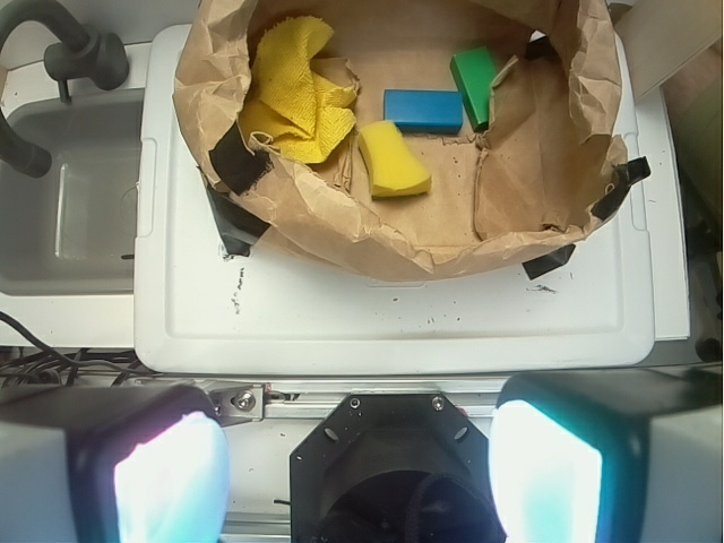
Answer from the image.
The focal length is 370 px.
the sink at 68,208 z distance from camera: 330 mm
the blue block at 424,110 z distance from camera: 282 mm
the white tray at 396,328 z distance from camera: 281 mm
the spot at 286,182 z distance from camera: 173 mm
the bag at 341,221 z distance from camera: 169 mm
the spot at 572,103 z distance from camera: 206 mm
